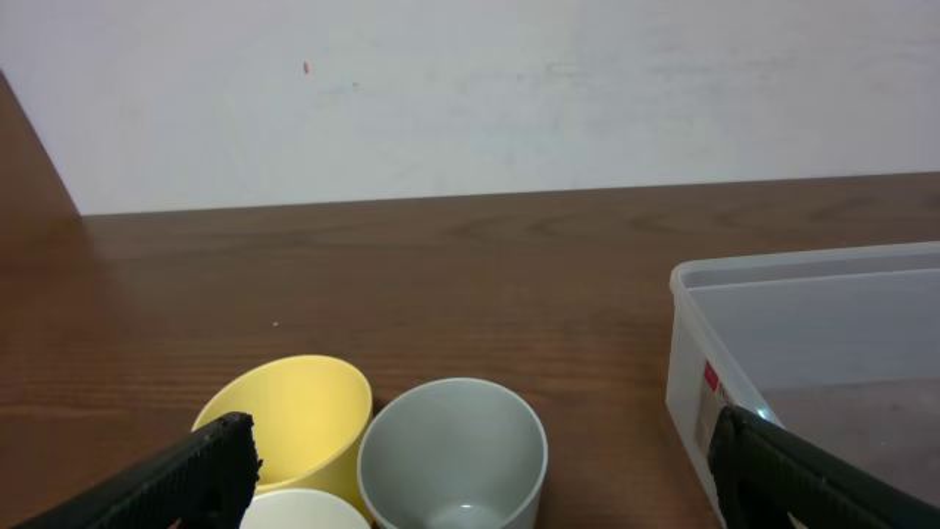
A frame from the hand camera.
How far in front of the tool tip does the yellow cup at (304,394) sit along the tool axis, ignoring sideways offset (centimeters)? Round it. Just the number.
13

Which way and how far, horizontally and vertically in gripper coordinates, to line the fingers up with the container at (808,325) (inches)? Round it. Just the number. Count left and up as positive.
[-8, -4]

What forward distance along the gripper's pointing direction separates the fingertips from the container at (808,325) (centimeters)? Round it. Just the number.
17

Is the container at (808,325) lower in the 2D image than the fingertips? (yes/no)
no

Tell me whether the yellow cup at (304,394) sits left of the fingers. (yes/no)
yes

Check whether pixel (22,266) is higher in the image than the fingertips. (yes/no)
yes

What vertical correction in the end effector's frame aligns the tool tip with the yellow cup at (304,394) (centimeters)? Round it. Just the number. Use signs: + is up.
-10

